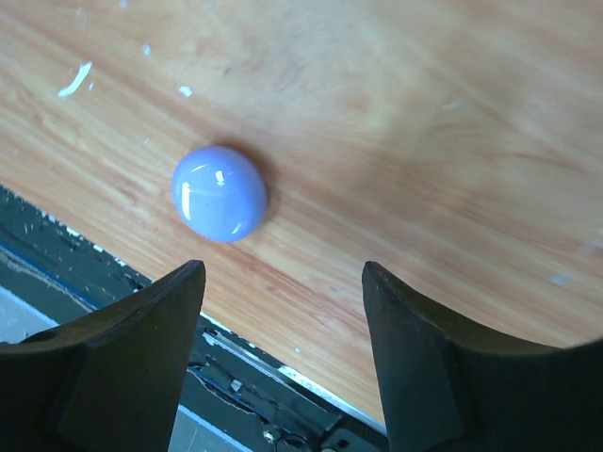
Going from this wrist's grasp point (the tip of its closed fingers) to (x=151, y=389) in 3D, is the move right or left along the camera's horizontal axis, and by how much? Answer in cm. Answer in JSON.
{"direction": "left", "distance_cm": 3.3}

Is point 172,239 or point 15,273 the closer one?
point 172,239

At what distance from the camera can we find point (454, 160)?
0.487 ft

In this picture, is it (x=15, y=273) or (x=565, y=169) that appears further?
(x=15, y=273)

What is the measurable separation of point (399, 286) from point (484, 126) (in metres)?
0.073

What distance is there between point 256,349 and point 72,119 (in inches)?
7.20

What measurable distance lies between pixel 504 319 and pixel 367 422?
0.404 ft

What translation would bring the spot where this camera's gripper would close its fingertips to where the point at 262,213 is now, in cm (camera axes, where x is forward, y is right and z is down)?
(3.0, -1.1, -2.5)

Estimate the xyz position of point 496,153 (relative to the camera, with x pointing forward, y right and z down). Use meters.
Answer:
(0.142, 0.077, -0.027)

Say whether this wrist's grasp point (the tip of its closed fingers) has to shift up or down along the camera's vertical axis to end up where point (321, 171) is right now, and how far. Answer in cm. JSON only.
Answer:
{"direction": "up", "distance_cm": 4.4}

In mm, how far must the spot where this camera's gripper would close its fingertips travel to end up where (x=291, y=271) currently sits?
57

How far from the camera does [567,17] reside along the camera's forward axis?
0.117 metres

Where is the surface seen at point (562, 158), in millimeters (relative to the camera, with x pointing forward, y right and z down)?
(135, 98, -24)

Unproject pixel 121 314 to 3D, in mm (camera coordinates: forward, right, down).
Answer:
(90, -44, 23)

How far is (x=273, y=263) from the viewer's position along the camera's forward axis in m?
0.207

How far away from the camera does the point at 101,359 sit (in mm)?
72

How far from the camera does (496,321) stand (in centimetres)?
17.5

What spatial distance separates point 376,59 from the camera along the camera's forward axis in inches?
5.57

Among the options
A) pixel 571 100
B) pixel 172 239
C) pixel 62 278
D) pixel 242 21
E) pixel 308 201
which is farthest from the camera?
pixel 62 278

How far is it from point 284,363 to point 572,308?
16.5 cm

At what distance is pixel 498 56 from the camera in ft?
0.418

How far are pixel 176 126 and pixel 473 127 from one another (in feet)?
0.457

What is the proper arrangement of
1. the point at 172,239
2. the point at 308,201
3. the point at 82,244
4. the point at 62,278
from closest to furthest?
the point at 308,201 → the point at 172,239 → the point at 82,244 → the point at 62,278

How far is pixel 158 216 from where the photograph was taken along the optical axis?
0.222 m

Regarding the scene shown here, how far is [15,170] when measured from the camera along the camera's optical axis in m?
0.252

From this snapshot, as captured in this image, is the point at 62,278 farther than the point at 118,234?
Yes
